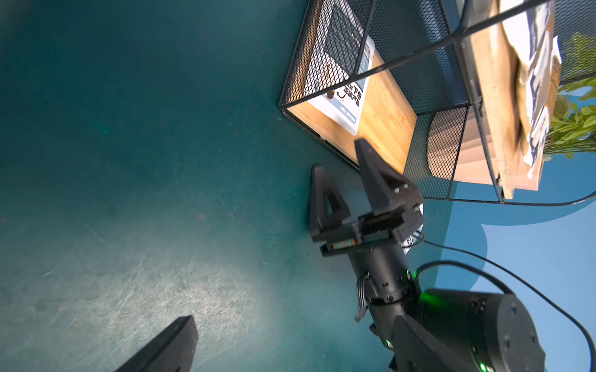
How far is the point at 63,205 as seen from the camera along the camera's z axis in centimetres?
13.1

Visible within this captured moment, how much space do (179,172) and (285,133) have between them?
11.4 centimetres

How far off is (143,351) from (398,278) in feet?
0.651

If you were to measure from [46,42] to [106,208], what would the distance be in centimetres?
9.5

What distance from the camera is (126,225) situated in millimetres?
153

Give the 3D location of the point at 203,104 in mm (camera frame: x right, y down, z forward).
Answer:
(-77, -73, 176)

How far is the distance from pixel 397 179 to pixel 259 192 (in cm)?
13.9

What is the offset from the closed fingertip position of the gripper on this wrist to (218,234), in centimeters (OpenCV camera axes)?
(-7.3, -1.7, 10.3)

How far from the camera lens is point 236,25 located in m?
0.185

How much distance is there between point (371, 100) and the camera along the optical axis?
30.1 cm

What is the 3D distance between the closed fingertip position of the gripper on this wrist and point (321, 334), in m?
0.270

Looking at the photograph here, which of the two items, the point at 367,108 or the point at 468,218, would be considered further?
the point at 468,218

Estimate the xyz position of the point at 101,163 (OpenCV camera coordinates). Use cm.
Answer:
(-13.0, -2.1, 14.0)

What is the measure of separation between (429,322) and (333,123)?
212mm

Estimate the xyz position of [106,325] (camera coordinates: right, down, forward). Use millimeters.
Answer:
(-139, 89, 153)

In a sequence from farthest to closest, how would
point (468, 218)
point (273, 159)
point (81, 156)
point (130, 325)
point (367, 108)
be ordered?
point (468, 218), point (367, 108), point (273, 159), point (130, 325), point (81, 156)

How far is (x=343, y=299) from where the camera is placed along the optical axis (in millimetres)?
344

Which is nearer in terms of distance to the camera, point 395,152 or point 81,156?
point 81,156

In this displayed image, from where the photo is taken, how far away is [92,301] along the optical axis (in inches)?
5.75

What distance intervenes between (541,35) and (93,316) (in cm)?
34.8

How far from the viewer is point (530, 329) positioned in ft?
0.488

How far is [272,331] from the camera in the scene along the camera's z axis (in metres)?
0.255

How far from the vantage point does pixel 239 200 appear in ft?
0.679

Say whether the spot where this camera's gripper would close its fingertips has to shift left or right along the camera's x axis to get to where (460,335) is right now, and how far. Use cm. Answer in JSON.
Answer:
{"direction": "right", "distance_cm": 12.1}

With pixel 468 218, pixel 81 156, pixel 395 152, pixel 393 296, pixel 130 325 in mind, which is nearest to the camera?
pixel 81 156

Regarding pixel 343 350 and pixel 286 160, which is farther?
pixel 343 350

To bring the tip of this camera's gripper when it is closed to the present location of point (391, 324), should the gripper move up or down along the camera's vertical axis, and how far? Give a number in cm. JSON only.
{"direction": "down", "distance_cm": 6.0}
